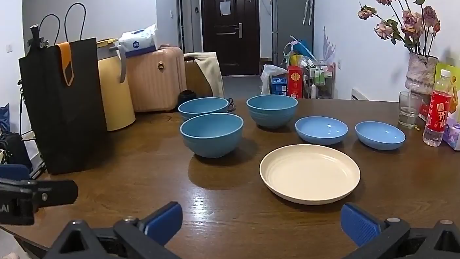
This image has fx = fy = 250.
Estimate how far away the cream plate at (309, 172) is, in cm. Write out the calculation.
Actual size ≈ 19.6 cm
Opposite edges: (259, 171), (360, 178)
Size in pixels = √((360 − 259)² + (178 − 171)²) = 101 px
Distance = focal length × actual size ÷ size in pixels = 250 × 19.6 ÷ 101 = 48.5 cm
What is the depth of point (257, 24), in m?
4.56
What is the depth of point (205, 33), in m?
4.62
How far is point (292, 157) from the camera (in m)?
0.53
